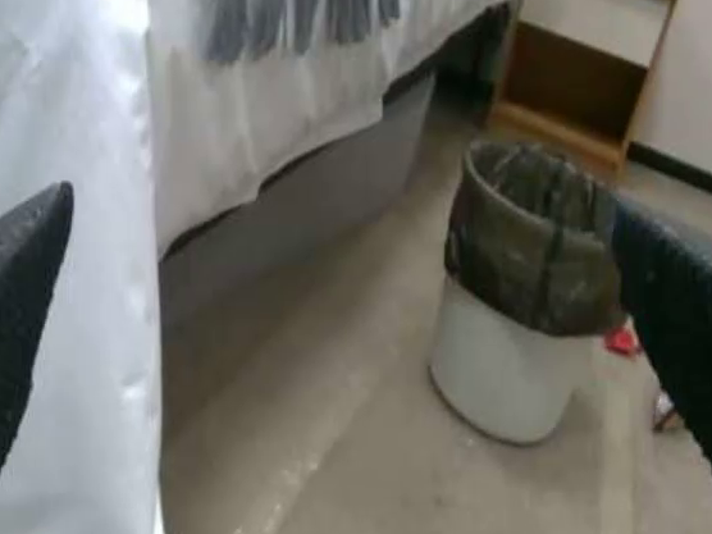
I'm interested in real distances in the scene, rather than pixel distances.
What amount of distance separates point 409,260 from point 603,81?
1121 millimetres

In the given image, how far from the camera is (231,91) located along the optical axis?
0.558m

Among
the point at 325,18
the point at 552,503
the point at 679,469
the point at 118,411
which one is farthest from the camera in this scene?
the point at 679,469

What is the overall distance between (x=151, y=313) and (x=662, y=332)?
0.325 m

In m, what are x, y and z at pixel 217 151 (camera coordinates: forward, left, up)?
(0.562, 0.128, 0.080)

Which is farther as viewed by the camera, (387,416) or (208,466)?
(387,416)

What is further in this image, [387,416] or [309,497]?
[387,416]

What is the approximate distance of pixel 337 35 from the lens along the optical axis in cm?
72.0

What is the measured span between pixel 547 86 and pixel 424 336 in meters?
1.260

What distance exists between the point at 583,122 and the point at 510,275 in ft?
4.511

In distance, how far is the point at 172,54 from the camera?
1.525ft

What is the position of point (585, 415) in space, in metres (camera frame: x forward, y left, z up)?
(1.030, -0.342, -0.166)

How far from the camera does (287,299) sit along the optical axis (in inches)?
39.40

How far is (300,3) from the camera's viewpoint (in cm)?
62.9

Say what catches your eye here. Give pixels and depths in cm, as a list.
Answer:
- bin (526, 293): 81.9 cm

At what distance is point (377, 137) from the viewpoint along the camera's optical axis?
1212 millimetres

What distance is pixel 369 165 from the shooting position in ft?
3.997

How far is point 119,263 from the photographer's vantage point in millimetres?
365
